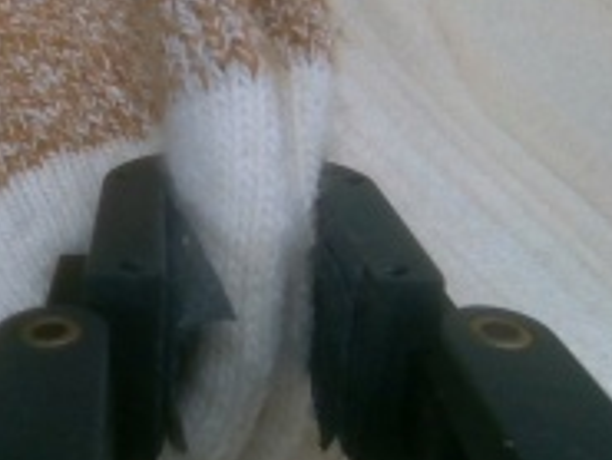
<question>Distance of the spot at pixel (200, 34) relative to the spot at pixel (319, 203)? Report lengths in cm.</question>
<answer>2.6</answer>
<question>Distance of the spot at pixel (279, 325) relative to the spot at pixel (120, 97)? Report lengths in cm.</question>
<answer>4.0</answer>
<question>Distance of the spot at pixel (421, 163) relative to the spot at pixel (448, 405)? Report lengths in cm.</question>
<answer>6.8</answer>
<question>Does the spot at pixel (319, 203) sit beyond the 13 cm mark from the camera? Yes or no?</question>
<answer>No.</answer>
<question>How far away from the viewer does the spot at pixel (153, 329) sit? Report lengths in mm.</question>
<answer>72</answer>
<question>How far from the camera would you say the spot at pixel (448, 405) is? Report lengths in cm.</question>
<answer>6.8</answer>
